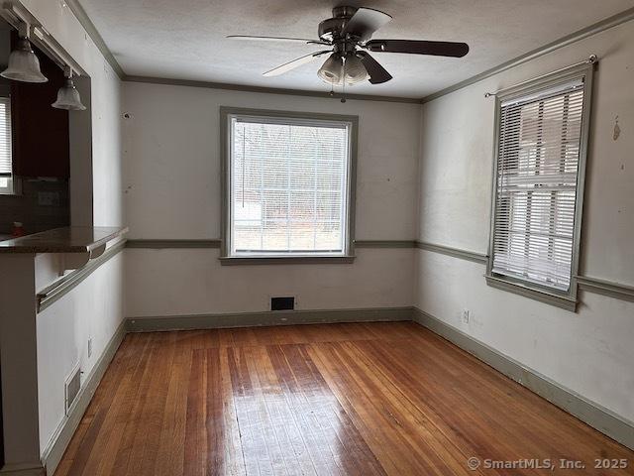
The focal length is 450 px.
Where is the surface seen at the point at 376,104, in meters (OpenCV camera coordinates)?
(0.63, -1.41, 4.78)

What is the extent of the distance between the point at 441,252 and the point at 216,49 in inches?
108

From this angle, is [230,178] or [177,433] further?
[230,178]

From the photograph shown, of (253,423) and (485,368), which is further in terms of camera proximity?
(485,368)

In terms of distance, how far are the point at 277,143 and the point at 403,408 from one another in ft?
9.23

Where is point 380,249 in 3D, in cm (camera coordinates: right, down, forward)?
(70, 12, 494)

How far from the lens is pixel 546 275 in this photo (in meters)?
3.14

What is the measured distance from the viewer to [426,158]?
4.80 metres

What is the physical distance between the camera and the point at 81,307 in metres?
2.72

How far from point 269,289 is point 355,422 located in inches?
86.0

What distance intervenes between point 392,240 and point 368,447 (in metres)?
2.81

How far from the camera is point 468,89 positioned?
4.03 metres

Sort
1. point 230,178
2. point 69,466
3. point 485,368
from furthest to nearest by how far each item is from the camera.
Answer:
1. point 230,178
2. point 485,368
3. point 69,466

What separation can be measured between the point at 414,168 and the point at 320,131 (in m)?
1.12

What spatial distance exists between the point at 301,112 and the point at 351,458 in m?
3.32

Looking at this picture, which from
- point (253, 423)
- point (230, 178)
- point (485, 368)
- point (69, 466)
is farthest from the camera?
point (230, 178)

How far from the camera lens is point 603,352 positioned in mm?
2678

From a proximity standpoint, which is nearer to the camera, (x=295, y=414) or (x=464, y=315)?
(x=295, y=414)

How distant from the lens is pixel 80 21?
2719 mm

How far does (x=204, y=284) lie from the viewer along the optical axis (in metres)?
4.52

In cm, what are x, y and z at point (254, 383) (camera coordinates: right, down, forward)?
(-45, 105, 325)

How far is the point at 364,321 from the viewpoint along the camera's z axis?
4.93 meters

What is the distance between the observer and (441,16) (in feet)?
8.74
